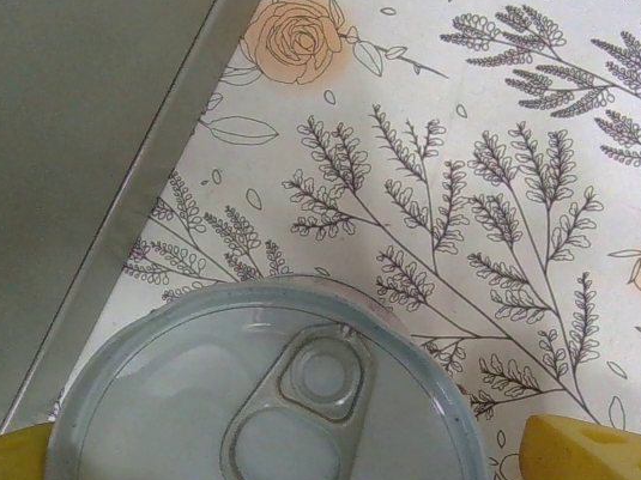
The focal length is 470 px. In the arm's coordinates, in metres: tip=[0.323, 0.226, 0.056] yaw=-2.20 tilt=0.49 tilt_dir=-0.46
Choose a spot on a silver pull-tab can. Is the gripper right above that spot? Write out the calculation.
Silver pull-tab can: pixel (271, 432)
Spot straight below the gripper: (304, 442)
Offset right in the picture ≈ -0.004 m
Offset up in the picture ≈ 0.007 m
Picture right, in the arm's axes = (cos(yaw), sin(yaw)) = (cos(-2.20), sin(-2.20)) = (-0.589, -0.808)
Picture up, in the arm's axes = (-sin(yaw), cos(yaw)) = (0.808, -0.589)
Move = offset right × picture right + offset up × picture up = -0.004 × (-0.589, -0.808) + 0.007 × (0.808, -0.589) = (0.008, -0.001) m
Target = tip + move = (0.323, 0.226) + (0.008, -0.001) = (0.331, 0.225) m
Length of the move = √(0.008² + (-0.001)²) = 0.008 m
Lined up (within 0.02 m)? 0.008 < 0.02, so yes
